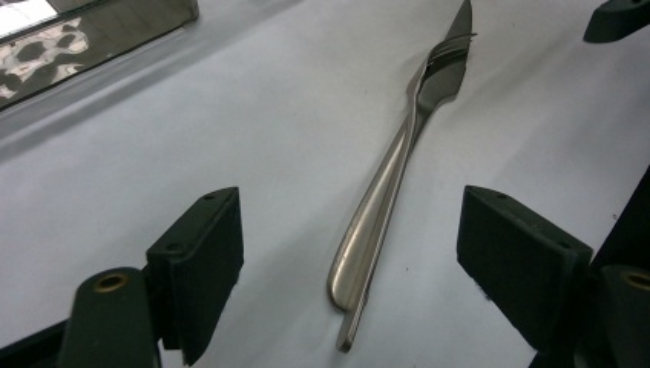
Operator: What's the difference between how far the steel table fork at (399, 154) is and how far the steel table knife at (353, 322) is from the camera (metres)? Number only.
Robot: 0.04
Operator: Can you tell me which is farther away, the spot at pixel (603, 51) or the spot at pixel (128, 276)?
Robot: spot at pixel (603, 51)
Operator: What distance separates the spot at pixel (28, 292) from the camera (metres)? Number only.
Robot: 0.12
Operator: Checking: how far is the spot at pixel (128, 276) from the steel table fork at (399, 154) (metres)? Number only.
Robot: 0.14
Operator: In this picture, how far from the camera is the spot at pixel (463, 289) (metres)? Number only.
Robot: 0.15
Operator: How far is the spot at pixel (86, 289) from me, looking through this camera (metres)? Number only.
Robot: 0.06
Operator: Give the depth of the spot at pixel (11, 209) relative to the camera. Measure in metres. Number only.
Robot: 0.13
